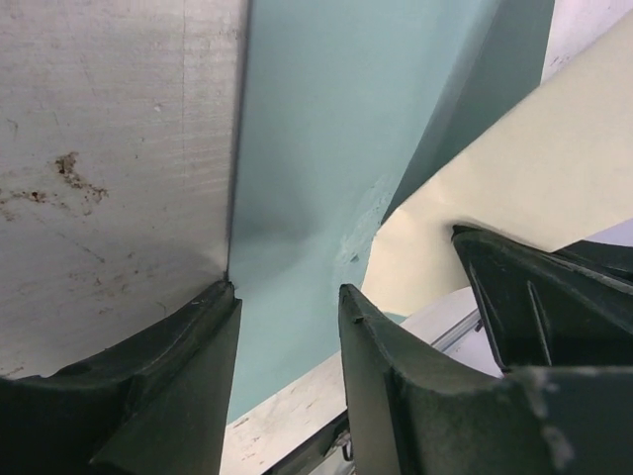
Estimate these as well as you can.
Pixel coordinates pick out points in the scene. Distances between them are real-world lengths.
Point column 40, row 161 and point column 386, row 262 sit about 177 mm from each other.
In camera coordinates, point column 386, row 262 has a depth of 229 mm.
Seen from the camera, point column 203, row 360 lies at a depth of 94 mm.
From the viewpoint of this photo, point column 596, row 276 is 189 mm away.
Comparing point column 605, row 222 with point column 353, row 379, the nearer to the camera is point column 353, row 379.
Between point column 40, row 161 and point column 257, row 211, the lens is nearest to point column 40, row 161.
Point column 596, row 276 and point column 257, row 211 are 153 mm apart.
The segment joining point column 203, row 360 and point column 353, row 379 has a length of 35 mm.
